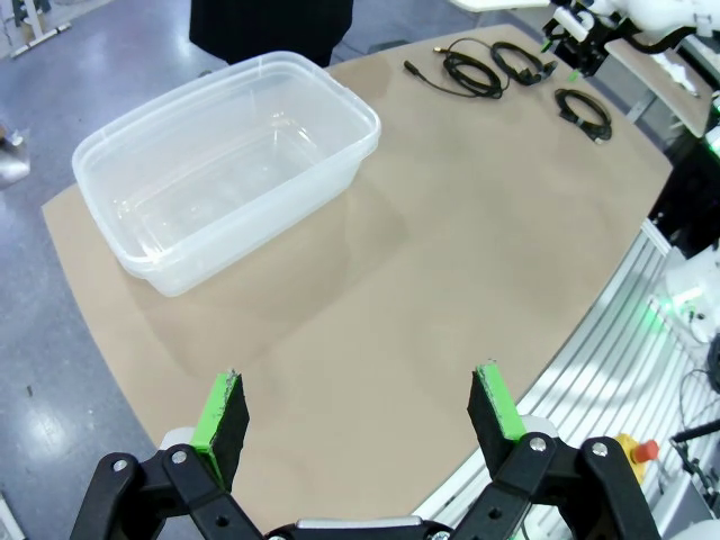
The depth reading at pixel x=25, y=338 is 115.7 cm.
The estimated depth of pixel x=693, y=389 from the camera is 69.1 cm.
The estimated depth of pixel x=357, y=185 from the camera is 55.8 cm.
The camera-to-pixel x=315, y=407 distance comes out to 41.3 cm.
